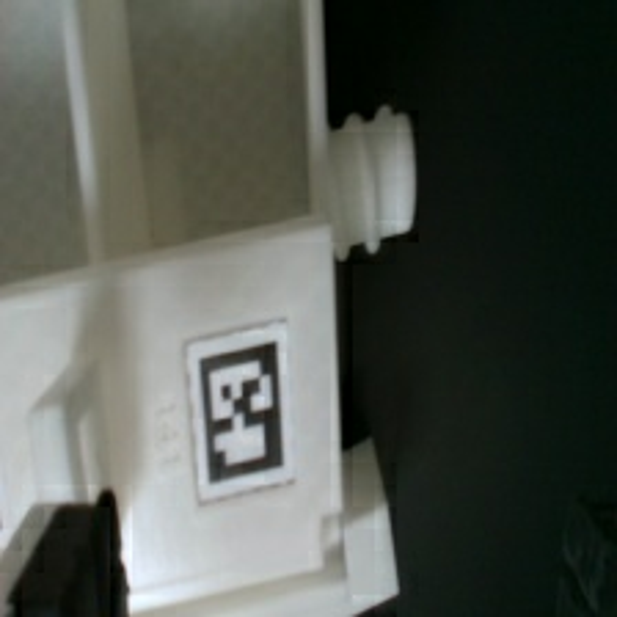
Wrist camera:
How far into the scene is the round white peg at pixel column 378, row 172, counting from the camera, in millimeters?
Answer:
123 mm
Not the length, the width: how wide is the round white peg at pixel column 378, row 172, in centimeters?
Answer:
2.5 cm
